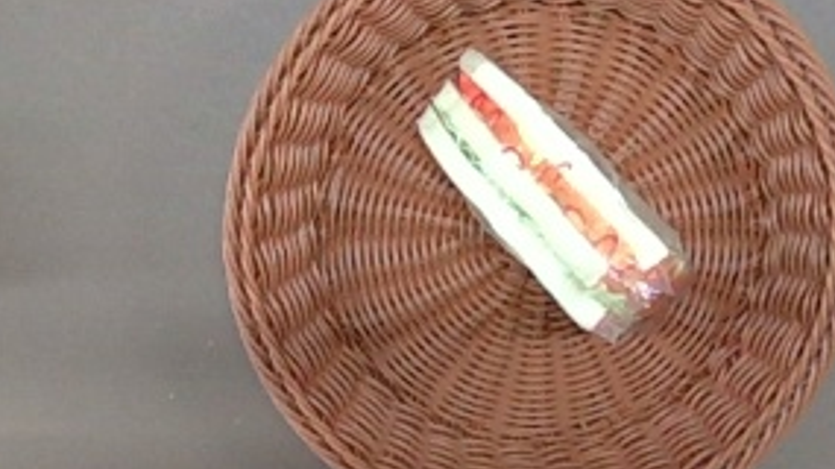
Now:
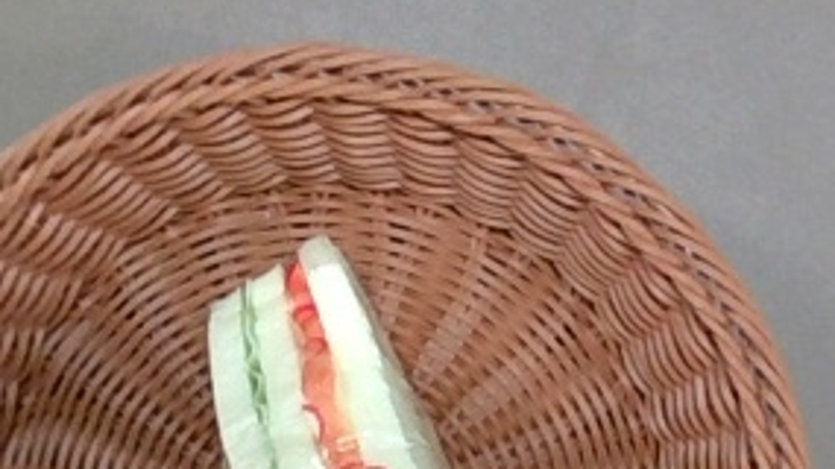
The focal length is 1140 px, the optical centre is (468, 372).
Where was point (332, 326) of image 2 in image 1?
[500, 99]
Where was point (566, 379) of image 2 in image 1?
[653, 82]
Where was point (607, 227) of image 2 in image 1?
out of view
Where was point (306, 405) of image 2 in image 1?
[505, 149]
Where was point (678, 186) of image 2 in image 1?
out of view
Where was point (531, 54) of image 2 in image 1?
out of view
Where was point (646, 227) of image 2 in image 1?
out of view
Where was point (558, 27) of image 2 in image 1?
out of view
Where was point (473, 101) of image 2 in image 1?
out of view
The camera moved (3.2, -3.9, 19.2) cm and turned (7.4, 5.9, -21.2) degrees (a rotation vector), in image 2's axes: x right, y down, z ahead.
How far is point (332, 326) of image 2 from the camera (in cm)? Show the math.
In image 1: (500, 99)
Lens distortion: small
Without the rotation = (500, 99) rotated by (-7.4, -5.9, 21.2) degrees = (453, 256)
Shift in x = 453 - 332 = 121 px
Pixels from centre = 453 - 468 = -15 px
Depth = (focal length * move right - pixels from centre * move ahead) / shift = (1140 * 3.2 - (-15) * 19.2) / 121 = (3648 - (-288)) / 121 = 3936 / 121 = 32.5 cm
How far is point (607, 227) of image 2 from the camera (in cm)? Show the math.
In image 1: out of view, so can't triangulate
Estimated depth: about 32.8 cm
